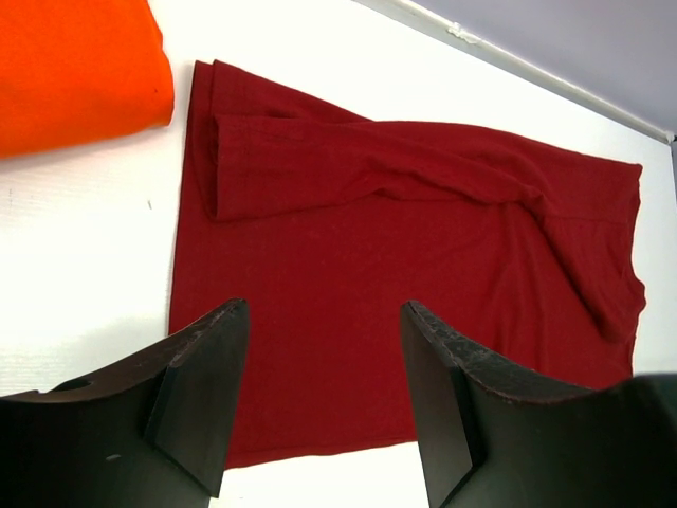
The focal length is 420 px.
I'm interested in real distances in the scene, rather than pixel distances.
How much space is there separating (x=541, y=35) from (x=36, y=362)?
24.30 inches

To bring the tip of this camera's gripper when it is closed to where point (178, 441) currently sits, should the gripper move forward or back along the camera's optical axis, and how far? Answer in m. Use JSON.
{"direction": "back", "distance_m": 0.065}

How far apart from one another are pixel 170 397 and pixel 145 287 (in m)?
0.236

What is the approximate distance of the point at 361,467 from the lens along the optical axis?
13.98 inches

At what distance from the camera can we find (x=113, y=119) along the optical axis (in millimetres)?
266

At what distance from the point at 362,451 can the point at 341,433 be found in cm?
2.7

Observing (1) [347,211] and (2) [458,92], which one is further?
(2) [458,92]

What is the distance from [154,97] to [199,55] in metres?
0.083

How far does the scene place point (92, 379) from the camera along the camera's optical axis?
78 millimetres

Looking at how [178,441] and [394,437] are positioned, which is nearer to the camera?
[178,441]

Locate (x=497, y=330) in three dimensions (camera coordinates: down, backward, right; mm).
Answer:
(78, -454, 172)

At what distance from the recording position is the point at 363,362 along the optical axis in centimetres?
37.0

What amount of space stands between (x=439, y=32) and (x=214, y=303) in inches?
15.97

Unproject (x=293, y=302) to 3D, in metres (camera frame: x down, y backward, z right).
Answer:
(0.035, -0.345, -0.040)

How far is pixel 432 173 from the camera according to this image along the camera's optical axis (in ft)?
1.369

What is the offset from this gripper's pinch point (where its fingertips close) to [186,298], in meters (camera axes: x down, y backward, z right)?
(0.012, -0.154, -0.108)

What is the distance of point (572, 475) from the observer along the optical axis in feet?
0.149

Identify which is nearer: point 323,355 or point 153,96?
point 153,96

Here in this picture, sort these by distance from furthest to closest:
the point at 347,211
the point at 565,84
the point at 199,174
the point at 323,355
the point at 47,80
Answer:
the point at 565,84 → the point at 347,211 → the point at 323,355 → the point at 199,174 → the point at 47,80

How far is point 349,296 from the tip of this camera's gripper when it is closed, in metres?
0.223

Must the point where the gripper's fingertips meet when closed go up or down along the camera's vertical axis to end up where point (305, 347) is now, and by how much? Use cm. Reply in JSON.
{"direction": "down", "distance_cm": 5.7}

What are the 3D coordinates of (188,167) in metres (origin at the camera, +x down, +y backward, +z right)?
(-0.071, -0.316, -0.117)

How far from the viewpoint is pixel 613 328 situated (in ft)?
1.756

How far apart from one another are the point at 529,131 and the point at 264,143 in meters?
0.368

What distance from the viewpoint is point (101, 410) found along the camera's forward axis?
58 millimetres

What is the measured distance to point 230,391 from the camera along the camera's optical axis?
0.404ft

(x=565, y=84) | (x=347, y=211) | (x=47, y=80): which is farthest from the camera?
(x=565, y=84)
